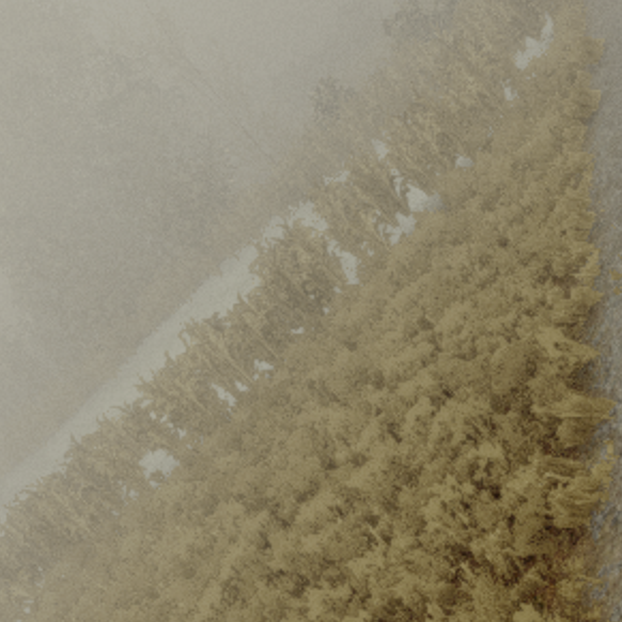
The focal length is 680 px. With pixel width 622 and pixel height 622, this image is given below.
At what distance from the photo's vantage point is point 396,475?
9.18m

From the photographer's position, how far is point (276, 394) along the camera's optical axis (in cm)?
1344

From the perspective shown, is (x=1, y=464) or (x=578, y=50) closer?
(x=578, y=50)

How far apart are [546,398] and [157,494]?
8819 mm

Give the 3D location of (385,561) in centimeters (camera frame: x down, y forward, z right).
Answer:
(306, 798, 91)

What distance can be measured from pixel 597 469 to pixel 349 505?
13.0ft

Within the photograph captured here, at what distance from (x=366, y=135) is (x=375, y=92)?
62.1 inches

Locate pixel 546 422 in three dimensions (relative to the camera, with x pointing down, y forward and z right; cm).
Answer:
(127, 746, 262)

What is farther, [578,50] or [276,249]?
[276,249]

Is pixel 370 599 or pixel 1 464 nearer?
pixel 370 599

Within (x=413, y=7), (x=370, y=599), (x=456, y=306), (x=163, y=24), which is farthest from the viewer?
(x=163, y=24)

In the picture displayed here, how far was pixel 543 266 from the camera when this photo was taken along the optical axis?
392 inches

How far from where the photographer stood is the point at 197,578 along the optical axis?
10786 millimetres

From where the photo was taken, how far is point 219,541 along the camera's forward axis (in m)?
10.8

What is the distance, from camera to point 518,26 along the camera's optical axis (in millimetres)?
22085

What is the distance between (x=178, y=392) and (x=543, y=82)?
34.0ft

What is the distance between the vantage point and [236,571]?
10.5m

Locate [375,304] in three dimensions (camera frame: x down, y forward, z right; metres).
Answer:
(-0.05, 13.53, 1.27)

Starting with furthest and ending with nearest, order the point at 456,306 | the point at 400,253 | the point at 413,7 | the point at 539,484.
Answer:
the point at 413,7, the point at 400,253, the point at 456,306, the point at 539,484

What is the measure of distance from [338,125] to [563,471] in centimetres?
2309

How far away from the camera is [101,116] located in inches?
1376

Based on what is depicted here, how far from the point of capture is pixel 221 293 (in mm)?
29066

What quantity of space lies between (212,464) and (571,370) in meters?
7.51
